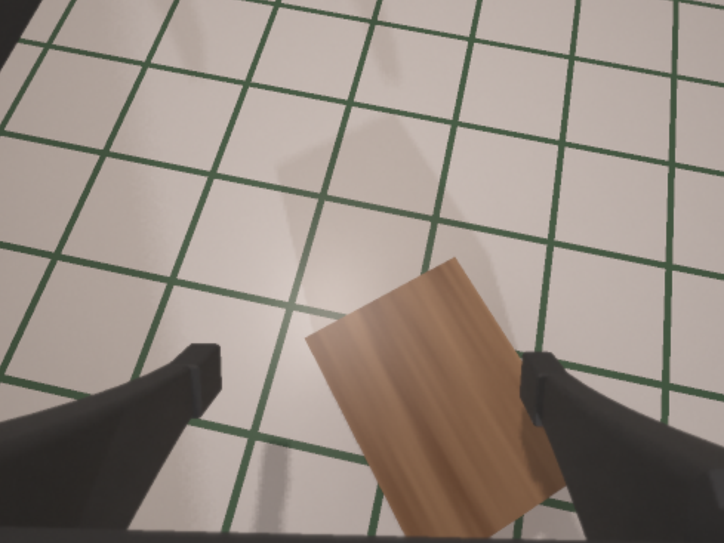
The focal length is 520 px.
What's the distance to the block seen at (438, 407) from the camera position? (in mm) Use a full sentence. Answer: From the viewpoint of this photo, the block seen at (438, 407) is 164 millimetres away.
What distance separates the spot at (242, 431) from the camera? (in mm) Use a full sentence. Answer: Relative to the camera, the spot at (242, 431) sits at a depth of 203 millimetres.
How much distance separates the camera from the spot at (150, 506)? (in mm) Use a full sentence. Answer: Looking through the camera, the spot at (150, 506) is about 196 millimetres away.
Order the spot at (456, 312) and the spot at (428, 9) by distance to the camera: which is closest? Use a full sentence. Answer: Of the spot at (456, 312) and the spot at (428, 9), the one in front from the camera's view is the spot at (456, 312).
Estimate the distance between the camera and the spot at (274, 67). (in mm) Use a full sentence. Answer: The distance between the lens and the spot at (274, 67) is 255 millimetres.
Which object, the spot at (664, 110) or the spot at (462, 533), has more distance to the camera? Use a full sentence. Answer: Comparing the spot at (664, 110) with the spot at (462, 533), the object at greater depth is the spot at (664, 110).
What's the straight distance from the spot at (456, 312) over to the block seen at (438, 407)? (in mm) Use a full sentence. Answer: The straight-line distance between the spot at (456, 312) and the block seen at (438, 407) is 31 millimetres.
